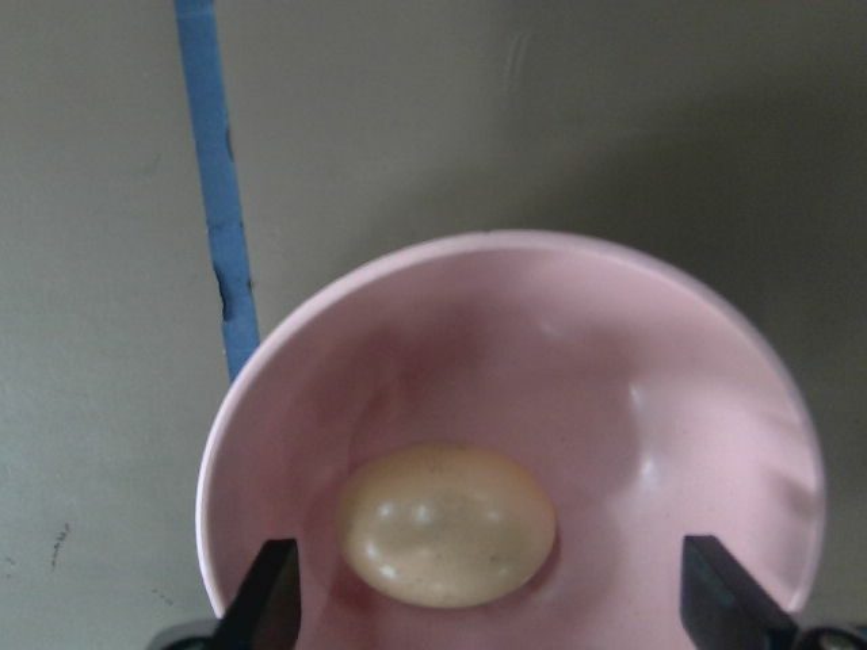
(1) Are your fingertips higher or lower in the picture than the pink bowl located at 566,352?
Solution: Lower.
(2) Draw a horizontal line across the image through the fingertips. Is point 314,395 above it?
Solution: Yes.
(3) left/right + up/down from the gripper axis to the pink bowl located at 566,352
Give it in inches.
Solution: Right 0.9 inches and up 1.9 inches.
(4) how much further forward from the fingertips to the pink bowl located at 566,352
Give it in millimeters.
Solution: 16 millimeters.
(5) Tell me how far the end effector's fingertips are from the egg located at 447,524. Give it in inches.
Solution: 0.5 inches.
